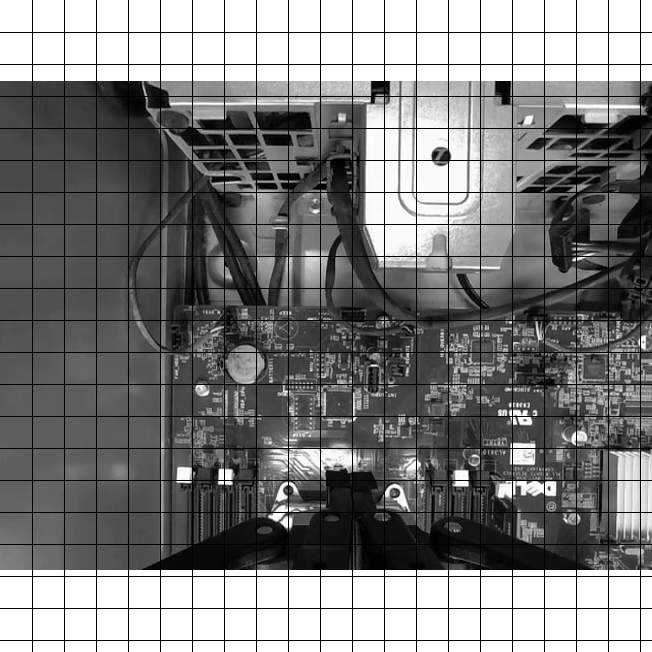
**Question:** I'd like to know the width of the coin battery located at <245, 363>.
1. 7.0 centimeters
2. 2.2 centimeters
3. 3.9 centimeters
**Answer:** 2

